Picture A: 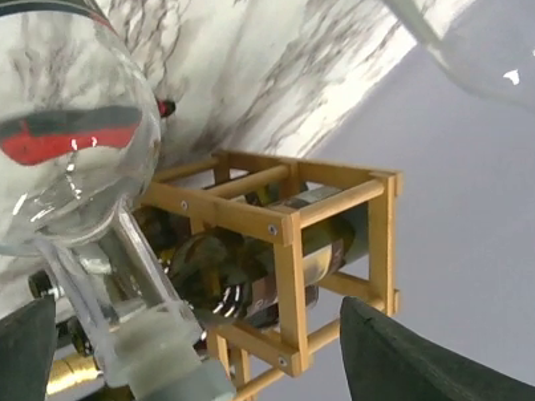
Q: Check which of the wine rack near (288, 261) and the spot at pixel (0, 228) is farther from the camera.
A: the wine rack near (288, 261)
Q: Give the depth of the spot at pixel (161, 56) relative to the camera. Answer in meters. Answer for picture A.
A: 0.393 m
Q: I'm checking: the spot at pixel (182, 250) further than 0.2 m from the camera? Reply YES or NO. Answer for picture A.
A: YES
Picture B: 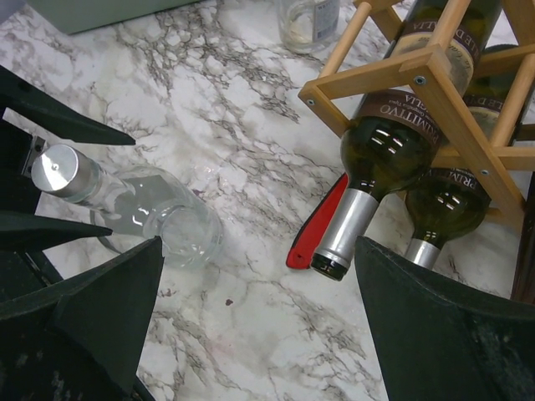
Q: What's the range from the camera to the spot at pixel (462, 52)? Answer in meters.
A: 0.254 m
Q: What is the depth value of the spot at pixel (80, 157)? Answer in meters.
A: 0.206 m
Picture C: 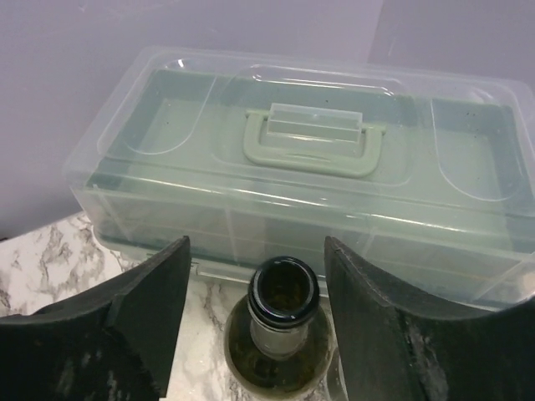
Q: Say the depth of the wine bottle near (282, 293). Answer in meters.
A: 0.132 m
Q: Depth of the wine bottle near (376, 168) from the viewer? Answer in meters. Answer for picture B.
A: 0.248 m
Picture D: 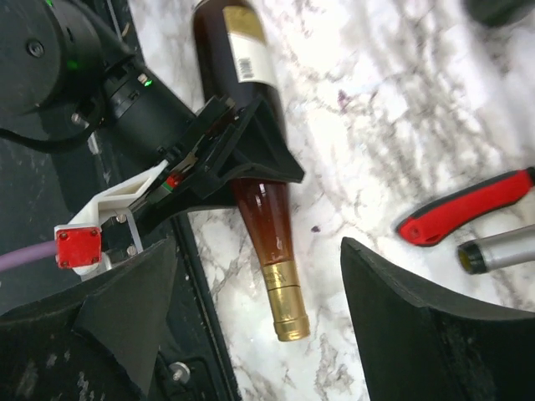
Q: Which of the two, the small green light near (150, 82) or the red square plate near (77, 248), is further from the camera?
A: the small green light
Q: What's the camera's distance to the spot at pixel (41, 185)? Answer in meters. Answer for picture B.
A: 0.201 m
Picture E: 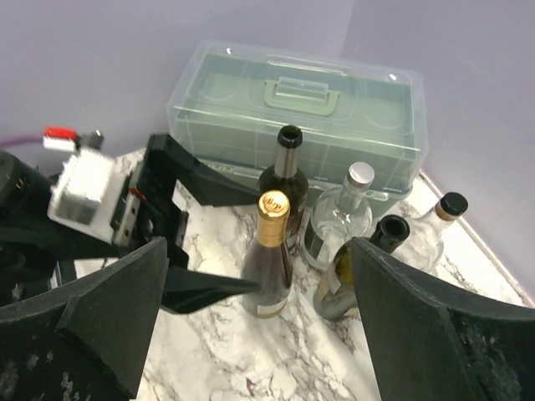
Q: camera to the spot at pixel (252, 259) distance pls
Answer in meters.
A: 0.375 m
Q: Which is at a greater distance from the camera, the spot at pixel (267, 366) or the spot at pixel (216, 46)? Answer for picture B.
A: the spot at pixel (216, 46)
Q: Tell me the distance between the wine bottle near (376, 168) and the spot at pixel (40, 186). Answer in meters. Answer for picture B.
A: 0.228 m
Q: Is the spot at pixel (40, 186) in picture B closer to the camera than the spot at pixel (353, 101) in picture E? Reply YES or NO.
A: YES
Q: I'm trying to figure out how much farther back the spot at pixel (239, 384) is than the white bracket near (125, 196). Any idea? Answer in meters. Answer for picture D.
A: 0.206 m
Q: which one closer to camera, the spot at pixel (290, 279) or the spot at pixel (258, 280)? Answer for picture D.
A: the spot at pixel (290, 279)
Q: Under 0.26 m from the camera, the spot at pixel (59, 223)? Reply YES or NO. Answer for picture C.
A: NO
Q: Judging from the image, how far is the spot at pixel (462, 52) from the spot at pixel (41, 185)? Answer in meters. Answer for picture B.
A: 0.316 m
